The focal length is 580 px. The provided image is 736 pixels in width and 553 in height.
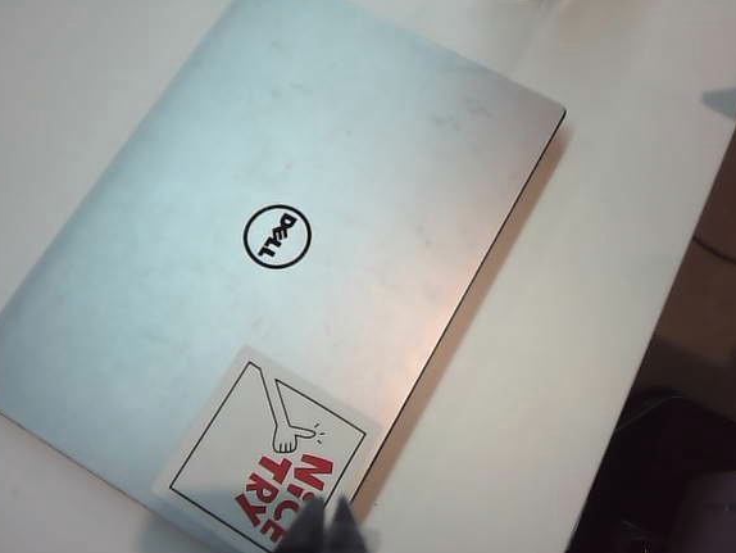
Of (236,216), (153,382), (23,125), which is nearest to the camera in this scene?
(153,382)

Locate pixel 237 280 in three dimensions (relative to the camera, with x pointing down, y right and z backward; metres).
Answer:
(0.002, -0.076, -0.340)

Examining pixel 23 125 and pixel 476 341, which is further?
pixel 23 125

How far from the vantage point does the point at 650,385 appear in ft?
3.591

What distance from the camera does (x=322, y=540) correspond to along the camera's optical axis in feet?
0.313

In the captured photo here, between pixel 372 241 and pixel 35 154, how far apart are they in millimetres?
232

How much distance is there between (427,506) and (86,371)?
204 mm

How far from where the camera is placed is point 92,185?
38.2cm

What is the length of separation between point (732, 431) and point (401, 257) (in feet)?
2.691

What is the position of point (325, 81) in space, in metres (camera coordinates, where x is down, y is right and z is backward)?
(-0.124, -0.027, -0.373)

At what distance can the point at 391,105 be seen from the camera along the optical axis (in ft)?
1.206

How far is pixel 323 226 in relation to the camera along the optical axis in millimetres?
348

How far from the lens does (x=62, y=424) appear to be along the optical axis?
322 mm

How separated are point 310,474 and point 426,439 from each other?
2.69 inches

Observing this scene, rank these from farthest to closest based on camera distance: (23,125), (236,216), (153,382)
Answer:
(23,125)
(236,216)
(153,382)

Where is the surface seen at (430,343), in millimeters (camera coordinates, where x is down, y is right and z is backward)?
(38, 35, -327)

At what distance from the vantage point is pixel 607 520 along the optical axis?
0.845 meters

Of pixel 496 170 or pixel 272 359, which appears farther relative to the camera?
pixel 496 170

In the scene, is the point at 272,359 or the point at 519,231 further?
the point at 519,231

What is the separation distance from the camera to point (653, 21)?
0.401 m

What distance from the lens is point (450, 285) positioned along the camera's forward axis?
33.6 centimetres

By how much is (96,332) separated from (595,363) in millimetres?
288

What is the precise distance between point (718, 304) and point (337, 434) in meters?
1.081
